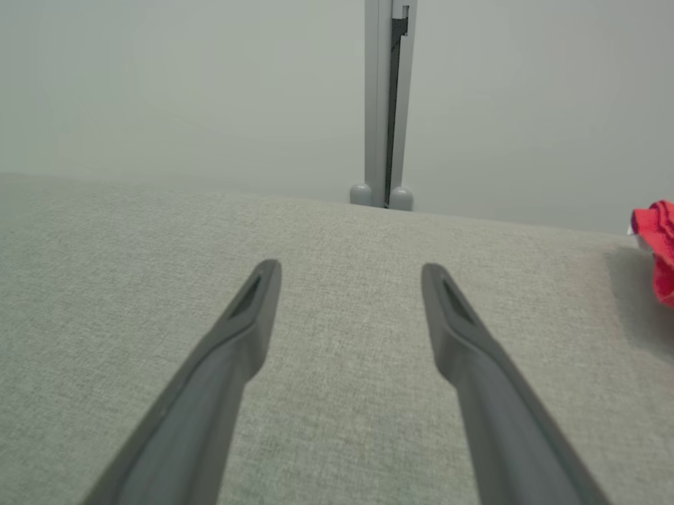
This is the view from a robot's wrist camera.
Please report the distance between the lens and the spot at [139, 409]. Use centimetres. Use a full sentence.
In camera coordinates, the spot at [139, 409] has a depth of 16.3 centimetres.

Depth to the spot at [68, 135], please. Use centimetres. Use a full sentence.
The camera is separated from the spot at [68, 135] by 73.2 centimetres.

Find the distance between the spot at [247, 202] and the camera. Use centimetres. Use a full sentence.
The depth of the spot at [247, 202] is 34.0 centimetres.

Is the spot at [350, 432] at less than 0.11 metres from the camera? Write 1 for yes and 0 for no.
0

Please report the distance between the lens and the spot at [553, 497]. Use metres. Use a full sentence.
The camera is separated from the spot at [553, 497] by 0.050 metres.

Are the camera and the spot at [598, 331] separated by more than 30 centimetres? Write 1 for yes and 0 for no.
0

